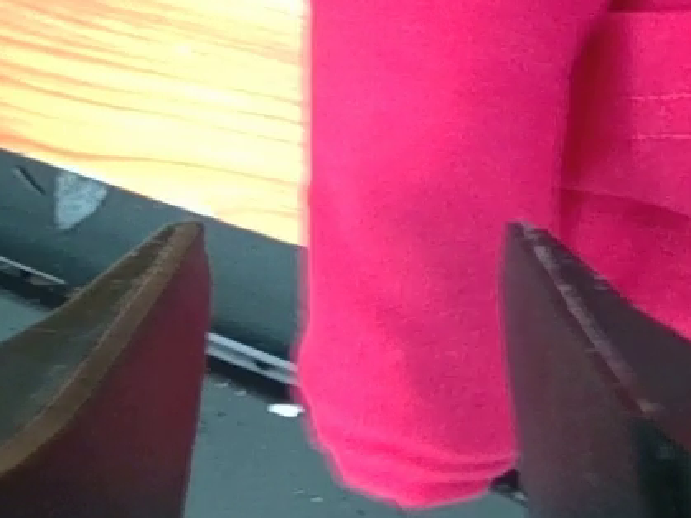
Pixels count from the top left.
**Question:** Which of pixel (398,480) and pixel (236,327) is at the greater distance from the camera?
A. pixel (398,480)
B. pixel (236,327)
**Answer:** B.

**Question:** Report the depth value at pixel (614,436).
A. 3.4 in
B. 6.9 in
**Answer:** A.

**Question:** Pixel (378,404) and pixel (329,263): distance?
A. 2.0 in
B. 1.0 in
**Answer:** B.

